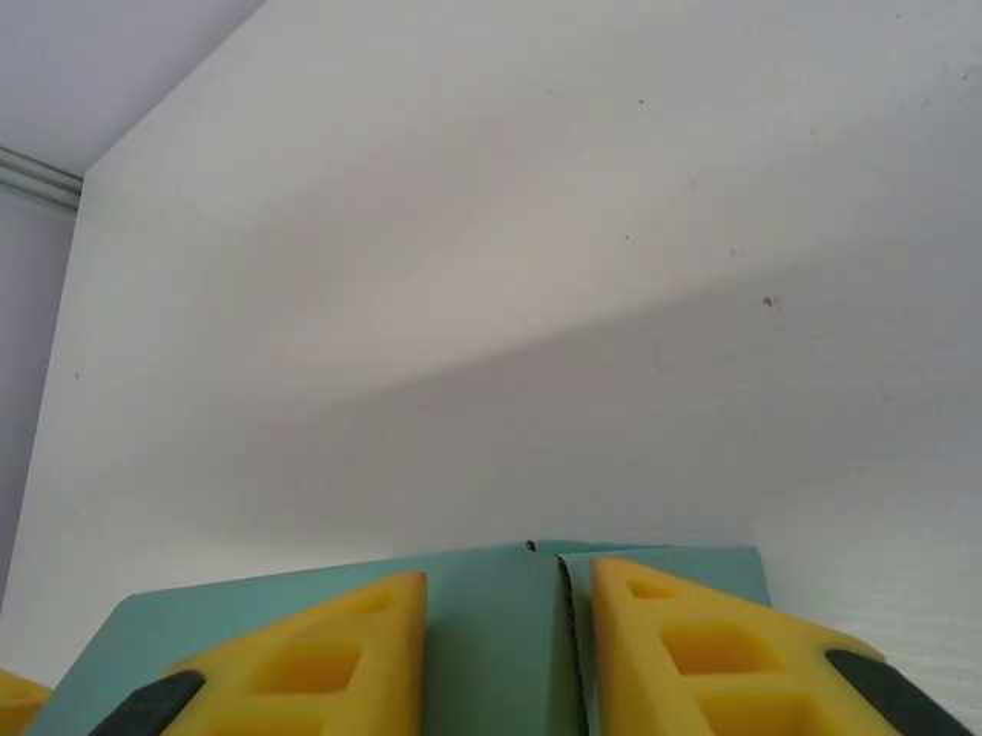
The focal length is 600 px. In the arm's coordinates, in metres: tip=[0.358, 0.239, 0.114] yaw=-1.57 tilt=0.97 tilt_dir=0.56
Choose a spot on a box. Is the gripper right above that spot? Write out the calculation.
Box: pixel (491, 629)
Going straight down, the gripper lands at: (500, 595)
Gap right in the image ≈ 0.001 m
Gap up in the image ≈ -0.005 m
Image right, in the arm's axes = (cos(yaw), sin(yaw)) = (cos(-1.57), sin(-1.57)) = (0.001, -1.000)
Image up, in the arm's axes = (-sin(yaw), cos(yaw)) = (1.000, 0.001)
Move = gap right * image right + gap up * image up = 0.001 * (0.001, -1.000) + (-0.005) * (1.000, 0.001) = (-0.005, -0.001) m
Goal = tip + move = (0.358, 0.239) + (-0.005, -0.001) = (0.353, 0.238) m
Length of the move = sqrt((-0.005)^2 + (-0.001)^2) = 0.005 m
Lined up (within 0.02 m)? 0.005 < 0.02, so yes
